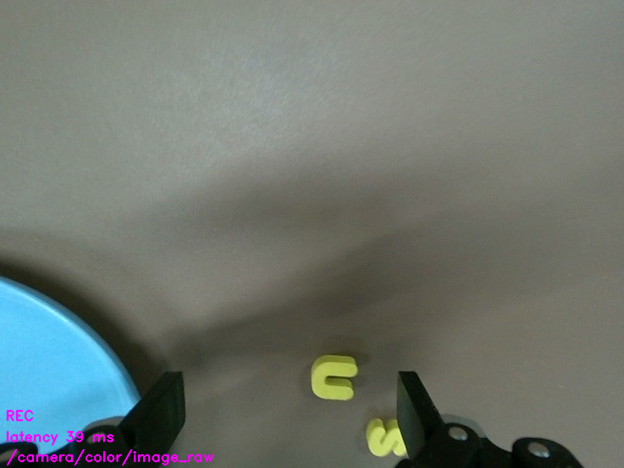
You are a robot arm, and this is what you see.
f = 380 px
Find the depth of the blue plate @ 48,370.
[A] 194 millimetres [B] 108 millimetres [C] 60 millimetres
[A]
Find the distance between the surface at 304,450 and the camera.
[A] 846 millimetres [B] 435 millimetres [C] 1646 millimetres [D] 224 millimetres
[D]
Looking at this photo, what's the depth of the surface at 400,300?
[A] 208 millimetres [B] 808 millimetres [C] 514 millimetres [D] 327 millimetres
[A]
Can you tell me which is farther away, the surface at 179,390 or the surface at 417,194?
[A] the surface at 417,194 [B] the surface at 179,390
[A]
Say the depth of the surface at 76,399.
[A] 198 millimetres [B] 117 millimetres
[A]
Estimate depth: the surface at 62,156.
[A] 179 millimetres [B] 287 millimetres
[A]
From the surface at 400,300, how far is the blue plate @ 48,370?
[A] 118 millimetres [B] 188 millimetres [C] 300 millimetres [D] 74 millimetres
[B]
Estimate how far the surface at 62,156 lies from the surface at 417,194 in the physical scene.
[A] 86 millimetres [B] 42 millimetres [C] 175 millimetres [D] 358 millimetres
[C]
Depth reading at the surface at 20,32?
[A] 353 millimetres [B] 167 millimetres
[B]
